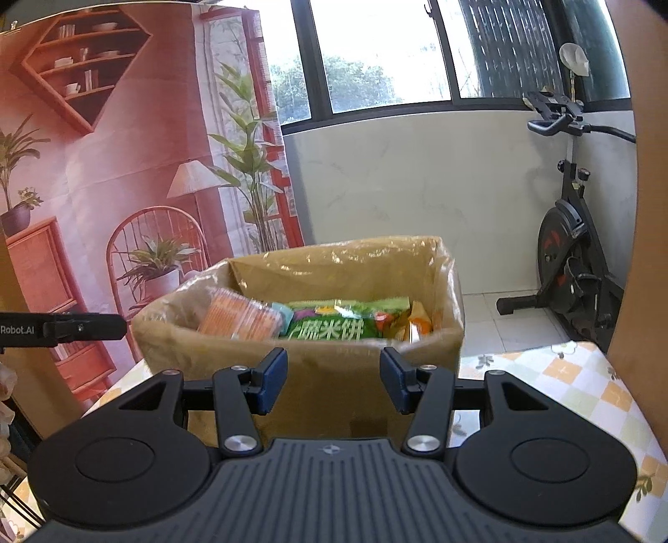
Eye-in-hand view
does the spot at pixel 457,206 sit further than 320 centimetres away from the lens No
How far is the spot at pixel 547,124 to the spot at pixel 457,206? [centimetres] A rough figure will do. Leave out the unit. 71
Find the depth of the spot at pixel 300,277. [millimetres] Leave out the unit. 402
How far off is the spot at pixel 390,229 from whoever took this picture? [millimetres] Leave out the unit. 1596
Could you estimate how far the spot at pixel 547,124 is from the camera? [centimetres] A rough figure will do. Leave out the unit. 77
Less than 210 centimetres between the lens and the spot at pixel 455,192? Yes
